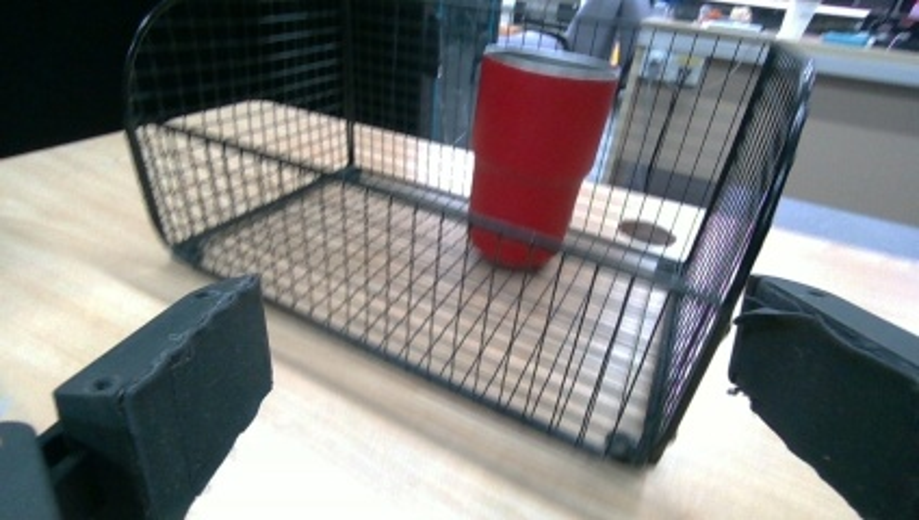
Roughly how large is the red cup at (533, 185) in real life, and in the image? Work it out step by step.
True span ≈ 15.0 cm
Edges: (522, 266), (552, 52)
Apparent span = √((552 - 522)² + (266 - 52)²) = 216 px
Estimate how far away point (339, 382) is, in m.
0.24
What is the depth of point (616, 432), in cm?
22.2
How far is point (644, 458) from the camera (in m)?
0.21
